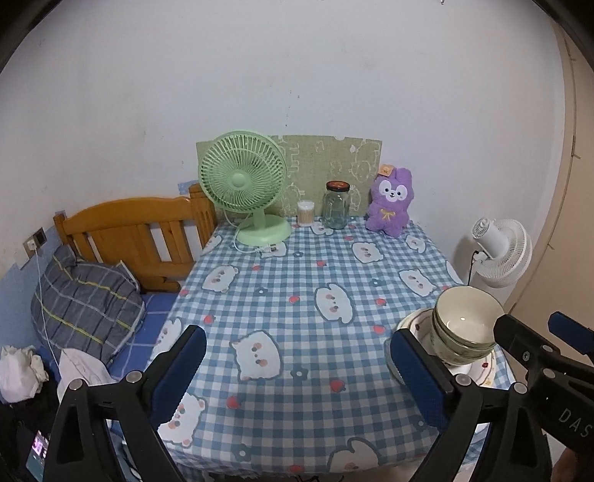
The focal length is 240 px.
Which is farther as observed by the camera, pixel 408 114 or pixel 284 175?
pixel 408 114

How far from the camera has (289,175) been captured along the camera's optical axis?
0.741 m

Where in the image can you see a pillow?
[83,304]

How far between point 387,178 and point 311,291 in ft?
1.427

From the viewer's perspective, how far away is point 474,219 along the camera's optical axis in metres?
0.797

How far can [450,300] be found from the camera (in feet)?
1.010

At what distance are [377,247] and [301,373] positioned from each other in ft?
1.403

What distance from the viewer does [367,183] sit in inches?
29.52

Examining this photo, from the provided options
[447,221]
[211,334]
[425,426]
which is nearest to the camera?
[425,426]

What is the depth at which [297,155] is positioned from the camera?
2.318ft

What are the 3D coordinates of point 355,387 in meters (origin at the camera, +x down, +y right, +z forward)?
(0.225, 0.092, 0.308)

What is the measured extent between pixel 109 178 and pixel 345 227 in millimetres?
925

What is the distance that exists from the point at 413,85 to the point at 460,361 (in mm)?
751

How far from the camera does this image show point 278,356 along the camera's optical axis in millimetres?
362

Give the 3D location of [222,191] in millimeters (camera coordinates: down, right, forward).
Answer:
(-120, -177, 535)

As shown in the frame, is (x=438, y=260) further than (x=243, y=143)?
Yes

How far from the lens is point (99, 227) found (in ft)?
2.555

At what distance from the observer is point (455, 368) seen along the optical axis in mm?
281
